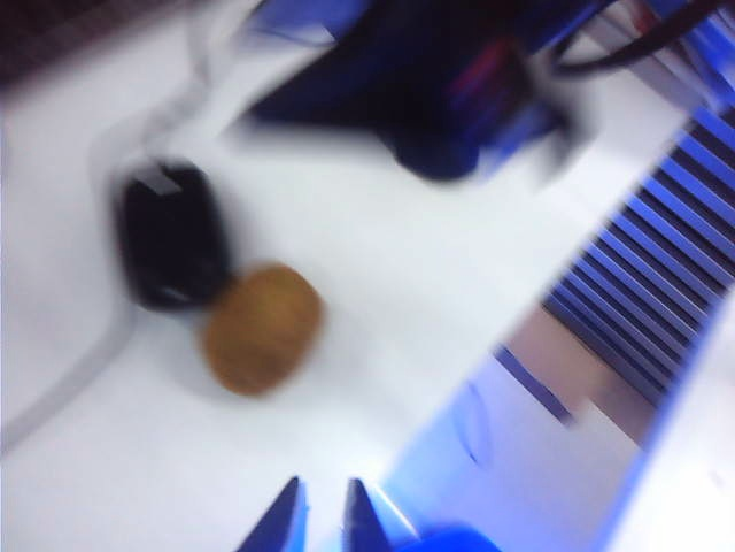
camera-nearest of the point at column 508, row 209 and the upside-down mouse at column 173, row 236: The upside-down mouse at column 173, row 236.
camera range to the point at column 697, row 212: 89.7cm.
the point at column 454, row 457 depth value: 107.2cm.
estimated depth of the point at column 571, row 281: 117.1cm.
